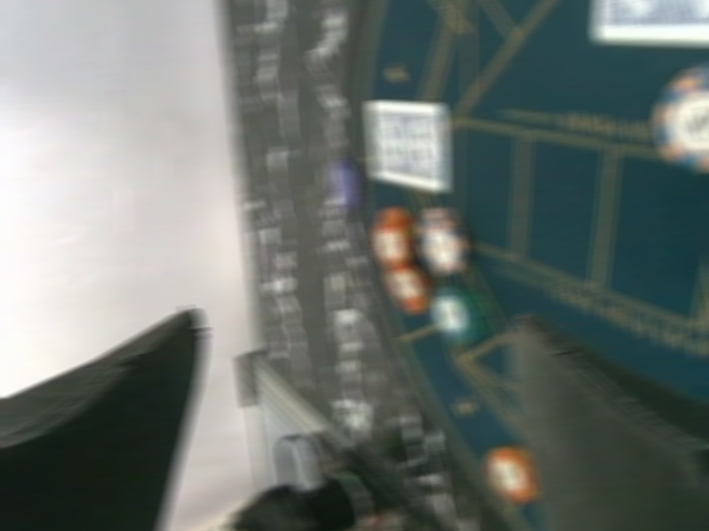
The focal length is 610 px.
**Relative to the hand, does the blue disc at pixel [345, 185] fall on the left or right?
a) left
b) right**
a

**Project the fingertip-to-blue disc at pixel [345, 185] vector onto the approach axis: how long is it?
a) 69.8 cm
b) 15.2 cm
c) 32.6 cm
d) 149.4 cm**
c

